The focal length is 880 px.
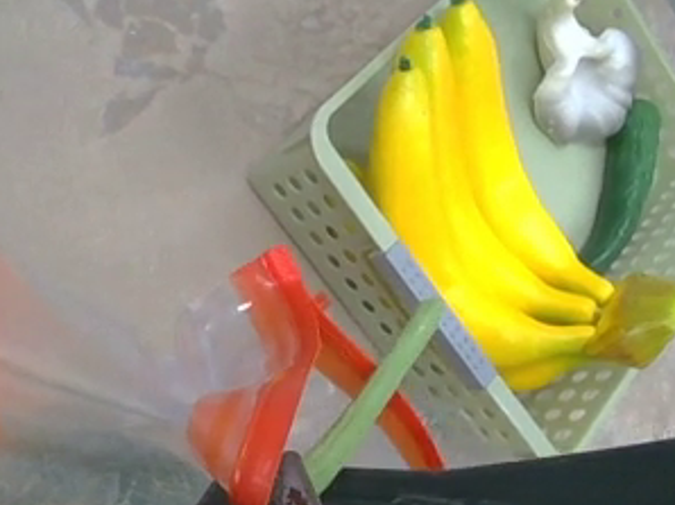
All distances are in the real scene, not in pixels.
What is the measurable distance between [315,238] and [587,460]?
27.3cm

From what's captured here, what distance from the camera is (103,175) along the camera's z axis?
40.6cm

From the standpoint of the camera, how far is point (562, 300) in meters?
0.436

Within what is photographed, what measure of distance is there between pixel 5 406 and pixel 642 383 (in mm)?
416

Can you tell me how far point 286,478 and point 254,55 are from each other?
0.365m

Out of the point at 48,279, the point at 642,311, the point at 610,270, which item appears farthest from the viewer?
the point at 610,270

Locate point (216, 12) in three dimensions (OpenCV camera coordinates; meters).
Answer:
(-0.062, -0.121, 0.456)

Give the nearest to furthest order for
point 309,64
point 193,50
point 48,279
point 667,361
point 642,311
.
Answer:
1. point 48,279
2. point 642,311
3. point 193,50
4. point 309,64
5. point 667,361

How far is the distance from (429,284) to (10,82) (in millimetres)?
205

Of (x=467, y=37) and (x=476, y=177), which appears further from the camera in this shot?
(x=476, y=177)

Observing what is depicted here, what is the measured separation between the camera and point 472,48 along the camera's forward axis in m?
0.407

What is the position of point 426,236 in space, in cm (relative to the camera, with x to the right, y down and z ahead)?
(4.0, -0.7, 39.8)

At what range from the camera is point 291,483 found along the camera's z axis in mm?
125

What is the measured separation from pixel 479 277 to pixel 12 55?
23.7cm

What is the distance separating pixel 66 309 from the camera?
0.381m

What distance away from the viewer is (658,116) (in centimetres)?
59.0

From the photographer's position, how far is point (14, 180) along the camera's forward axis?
0.382 m

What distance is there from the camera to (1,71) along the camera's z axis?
15.30 inches

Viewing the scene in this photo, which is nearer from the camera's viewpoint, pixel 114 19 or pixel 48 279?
pixel 48 279

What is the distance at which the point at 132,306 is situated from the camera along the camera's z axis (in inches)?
15.76

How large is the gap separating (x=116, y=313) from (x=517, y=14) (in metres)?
0.331

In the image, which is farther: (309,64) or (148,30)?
(309,64)

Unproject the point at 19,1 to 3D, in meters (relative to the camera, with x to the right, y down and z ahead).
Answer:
(-0.143, -0.112, 0.399)
